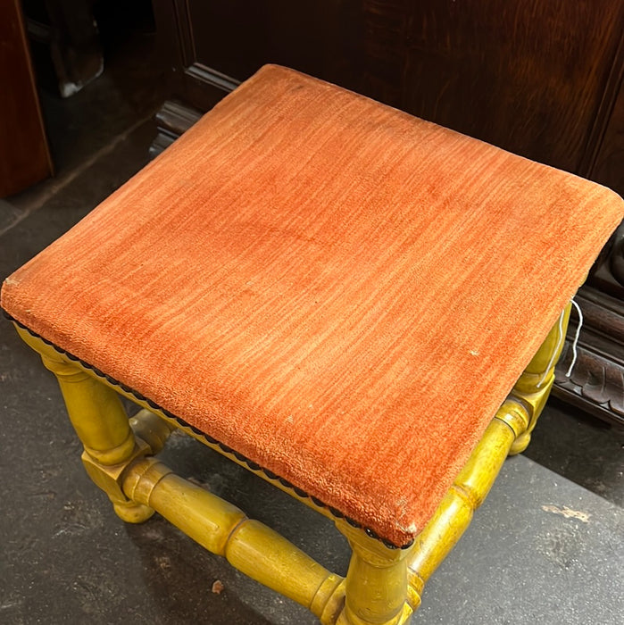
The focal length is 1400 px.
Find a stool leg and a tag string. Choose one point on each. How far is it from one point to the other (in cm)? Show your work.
Stool leg: at (97, 427), depth ≈ 139.7 cm
Tag string: at (575, 339), depth ≈ 153.4 cm
Offset in the image plane ≈ 51.0 cm
Depth offset = 153.4 - 139.7 = 13.7 cm
Straight-line distance = √(offset in the image plane² + depth offset²) = √(51.0² + 13.7²) = 52.8 cm
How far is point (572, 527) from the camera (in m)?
1.544
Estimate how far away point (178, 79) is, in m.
1.762
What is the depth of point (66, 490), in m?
1.589
